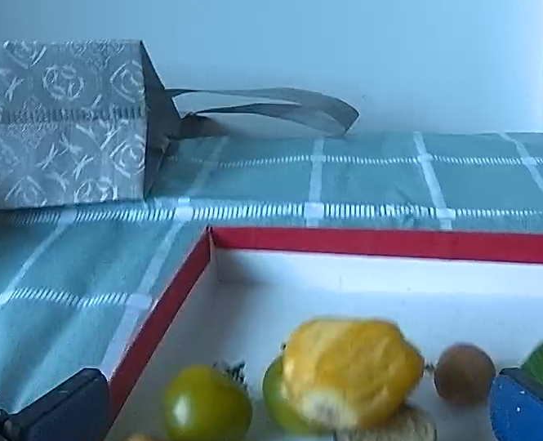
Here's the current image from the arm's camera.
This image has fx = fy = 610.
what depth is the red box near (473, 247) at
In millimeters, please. 308 mm
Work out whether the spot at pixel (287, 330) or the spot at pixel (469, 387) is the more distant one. the spot at pixel (287, 330)
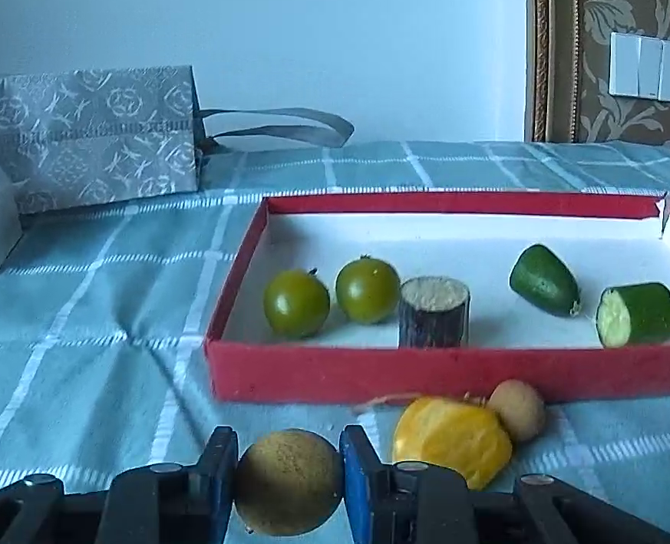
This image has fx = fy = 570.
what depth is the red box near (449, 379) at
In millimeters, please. 238 mm
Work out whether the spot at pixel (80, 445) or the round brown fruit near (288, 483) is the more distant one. the spot at pixel (80, 445)
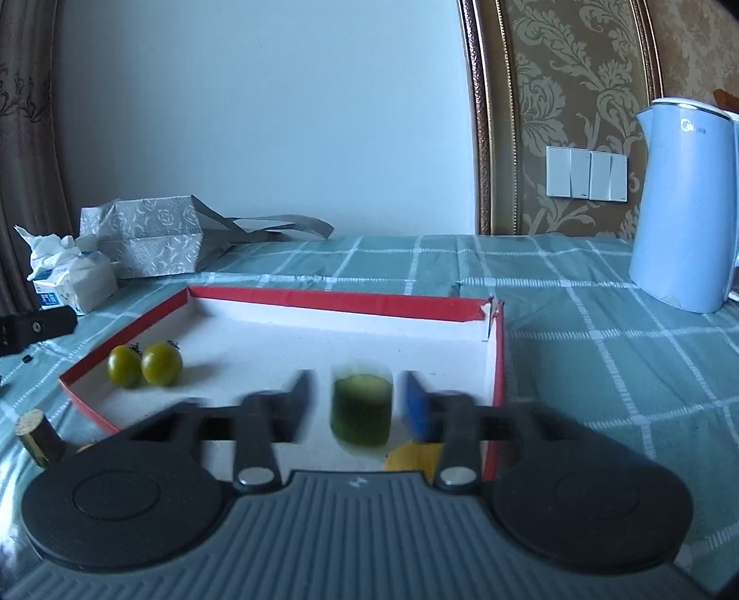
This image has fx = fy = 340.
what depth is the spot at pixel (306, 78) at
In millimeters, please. 591 mm
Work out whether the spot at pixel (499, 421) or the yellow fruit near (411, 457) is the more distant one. the yellow fruit near (411, 457)
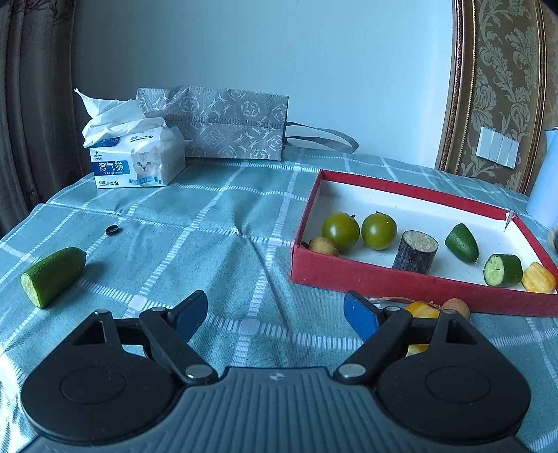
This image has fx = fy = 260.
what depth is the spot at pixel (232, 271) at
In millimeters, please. 206 mm
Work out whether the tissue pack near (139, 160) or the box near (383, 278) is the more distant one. the tissue pack
